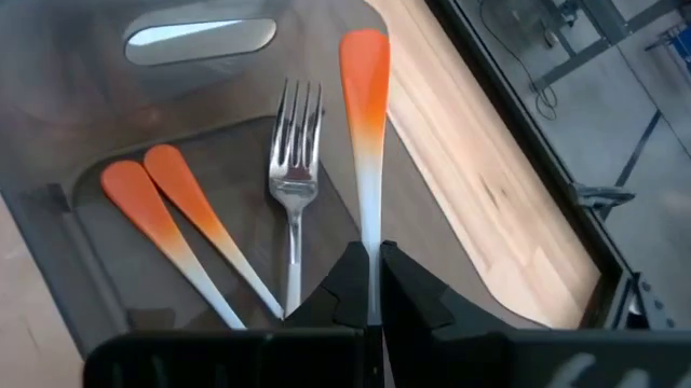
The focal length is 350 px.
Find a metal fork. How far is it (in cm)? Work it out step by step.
Location: (294, 162)
Opposite edges: (273, 196), (314, 199)
Apparent span = √((314 − 273)² + (199 − 196)²) = 41 px
Real span ≈ 2.2 cm
Distance = focal length × real span ÷ apparent span = 350 × 2.2 ÷ 41 = 18.8 cm
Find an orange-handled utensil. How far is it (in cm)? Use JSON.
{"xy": [365, 87], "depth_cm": 12.9}
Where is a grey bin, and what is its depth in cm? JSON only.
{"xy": [205, 140], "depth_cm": 17.9}
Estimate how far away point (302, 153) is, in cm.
19.3
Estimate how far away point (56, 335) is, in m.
0.13
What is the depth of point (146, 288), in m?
0.14
